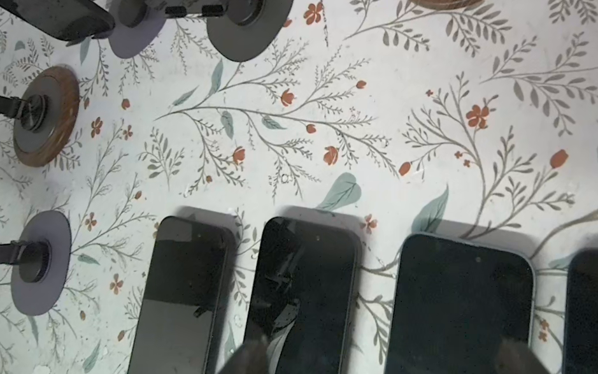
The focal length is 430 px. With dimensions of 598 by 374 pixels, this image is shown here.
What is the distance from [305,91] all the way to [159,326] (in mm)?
182

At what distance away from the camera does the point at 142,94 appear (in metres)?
0.397

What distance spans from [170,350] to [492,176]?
24.0 centimetres

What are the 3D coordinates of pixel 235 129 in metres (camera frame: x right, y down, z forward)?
(-0.044, -0.042, 0.329)

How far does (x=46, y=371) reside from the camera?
1.356 ft

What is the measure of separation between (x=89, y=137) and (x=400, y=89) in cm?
30.4

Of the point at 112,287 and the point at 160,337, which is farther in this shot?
the point at 112,287

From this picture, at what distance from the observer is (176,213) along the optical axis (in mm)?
354

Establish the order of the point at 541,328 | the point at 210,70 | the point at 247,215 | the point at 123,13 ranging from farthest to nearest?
1. the point at 123,13
2. the point at 210,70
3. the point at 247,215
4. the point at 541,328

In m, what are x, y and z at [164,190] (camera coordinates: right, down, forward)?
(-0.100, -0.001, 0.364)

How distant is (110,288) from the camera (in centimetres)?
38.4

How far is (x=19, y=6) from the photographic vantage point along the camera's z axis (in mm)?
358

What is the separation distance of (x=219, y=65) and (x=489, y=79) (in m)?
0.213

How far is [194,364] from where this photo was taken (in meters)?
0.315

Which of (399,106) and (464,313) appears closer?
(464,313)

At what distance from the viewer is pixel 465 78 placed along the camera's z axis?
9.04 inches

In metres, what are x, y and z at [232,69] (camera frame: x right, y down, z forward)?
(-0.049, -0.087, 0.339)

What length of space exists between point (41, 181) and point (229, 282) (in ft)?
0.827

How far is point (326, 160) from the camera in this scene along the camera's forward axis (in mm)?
280

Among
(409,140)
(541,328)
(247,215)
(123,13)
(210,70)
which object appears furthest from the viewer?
(123,13)

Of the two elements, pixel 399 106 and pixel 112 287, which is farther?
pixel 112 287

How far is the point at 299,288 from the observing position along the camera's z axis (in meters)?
0.271

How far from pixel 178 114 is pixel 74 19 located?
4.09 inches
